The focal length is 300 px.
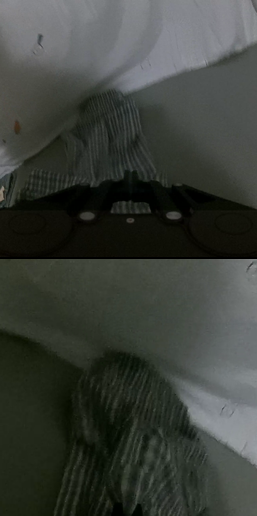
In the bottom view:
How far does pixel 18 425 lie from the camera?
13.49 inches

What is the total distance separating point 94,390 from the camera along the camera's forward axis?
1.242ft

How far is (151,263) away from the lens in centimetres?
33.3

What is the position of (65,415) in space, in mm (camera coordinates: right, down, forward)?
(-86, 37, 399)

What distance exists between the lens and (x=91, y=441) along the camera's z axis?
1.076ft

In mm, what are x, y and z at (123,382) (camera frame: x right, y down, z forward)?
(-6, -7, 398)

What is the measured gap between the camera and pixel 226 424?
559mm

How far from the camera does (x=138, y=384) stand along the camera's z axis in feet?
1.332

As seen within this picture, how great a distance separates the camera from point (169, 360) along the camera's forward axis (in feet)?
1.518

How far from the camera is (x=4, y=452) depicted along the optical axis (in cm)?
30.2

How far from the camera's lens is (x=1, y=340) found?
44.6cm

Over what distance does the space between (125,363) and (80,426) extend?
132 millimetres

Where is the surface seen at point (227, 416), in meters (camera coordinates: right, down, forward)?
(0.191, 0.052, 0.554)
